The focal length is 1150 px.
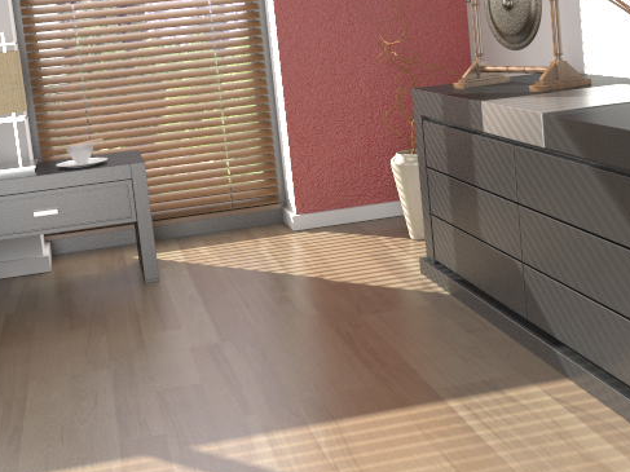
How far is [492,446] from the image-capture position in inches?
91.5

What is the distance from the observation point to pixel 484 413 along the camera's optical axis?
2504 millimetres

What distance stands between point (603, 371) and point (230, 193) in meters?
2.51

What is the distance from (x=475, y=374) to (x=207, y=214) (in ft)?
7.22

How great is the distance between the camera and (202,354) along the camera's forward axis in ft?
10.3

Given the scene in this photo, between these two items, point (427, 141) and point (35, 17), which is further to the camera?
point (35, 17)

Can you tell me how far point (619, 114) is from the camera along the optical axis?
2457 millimetres

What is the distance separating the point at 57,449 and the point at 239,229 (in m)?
2.30

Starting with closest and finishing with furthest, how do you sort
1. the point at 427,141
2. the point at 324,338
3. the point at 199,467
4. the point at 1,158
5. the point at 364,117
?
the point at 199,467 < the point at 324,338 < the point at 427,141 < the point at 1,158 < the point at 364,117

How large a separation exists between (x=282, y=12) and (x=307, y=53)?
0.63 feet

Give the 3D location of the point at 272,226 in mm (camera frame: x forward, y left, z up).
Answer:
(4786, 177, 39)

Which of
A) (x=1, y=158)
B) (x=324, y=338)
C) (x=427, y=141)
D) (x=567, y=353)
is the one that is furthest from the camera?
(x=1, y=158)

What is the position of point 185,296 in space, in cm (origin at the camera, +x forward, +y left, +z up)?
(378, 42, -20)

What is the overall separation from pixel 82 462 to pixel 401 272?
158cm

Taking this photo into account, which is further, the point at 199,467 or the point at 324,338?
the point at 324,338

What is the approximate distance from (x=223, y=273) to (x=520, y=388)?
1.64m

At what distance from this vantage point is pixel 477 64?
346cm

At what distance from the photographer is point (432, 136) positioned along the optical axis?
11.4 ft

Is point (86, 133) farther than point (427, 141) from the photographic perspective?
Yes

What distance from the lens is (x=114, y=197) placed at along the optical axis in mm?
3961

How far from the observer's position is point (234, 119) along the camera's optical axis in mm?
4722

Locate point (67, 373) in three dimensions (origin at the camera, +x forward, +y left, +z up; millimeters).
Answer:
(3105, 659, -364)

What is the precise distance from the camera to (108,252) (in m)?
4.62
